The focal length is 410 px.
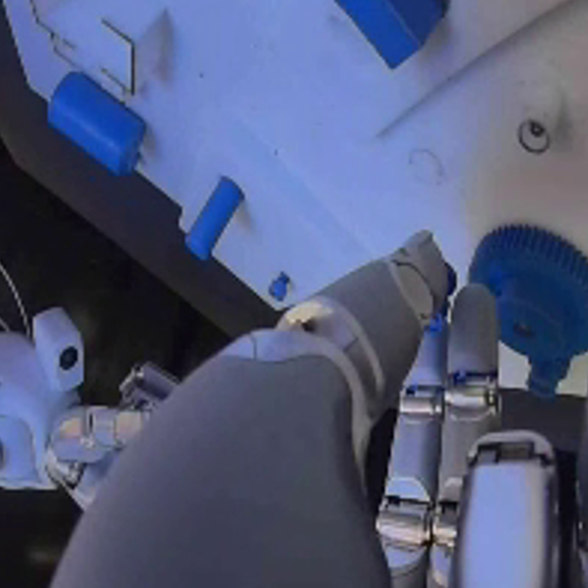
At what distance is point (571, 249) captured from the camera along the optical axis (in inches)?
5.15

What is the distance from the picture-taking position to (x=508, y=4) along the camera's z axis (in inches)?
3.37

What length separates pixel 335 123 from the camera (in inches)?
6.60

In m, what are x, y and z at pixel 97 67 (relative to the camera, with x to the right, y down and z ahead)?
(-0.112, -0.109, 0.218)

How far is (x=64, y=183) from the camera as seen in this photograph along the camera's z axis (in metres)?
0.562

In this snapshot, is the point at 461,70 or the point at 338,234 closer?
the point at 461,70

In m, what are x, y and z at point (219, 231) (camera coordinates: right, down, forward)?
(-0.042, -0.029, 0.233)

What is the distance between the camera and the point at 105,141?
0.812ft

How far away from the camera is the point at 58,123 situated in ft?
0.806

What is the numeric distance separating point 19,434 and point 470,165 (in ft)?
1.199

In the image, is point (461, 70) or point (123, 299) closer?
point (461, 70)

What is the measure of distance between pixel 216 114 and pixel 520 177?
0.149m

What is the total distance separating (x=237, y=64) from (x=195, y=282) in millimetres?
473

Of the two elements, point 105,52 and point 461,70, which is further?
point 105,52

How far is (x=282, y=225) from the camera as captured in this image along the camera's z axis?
0.831ft

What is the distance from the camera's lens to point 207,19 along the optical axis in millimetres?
163

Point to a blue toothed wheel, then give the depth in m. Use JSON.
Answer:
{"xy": [526, 294], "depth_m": 0.139}

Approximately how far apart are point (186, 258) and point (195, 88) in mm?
364
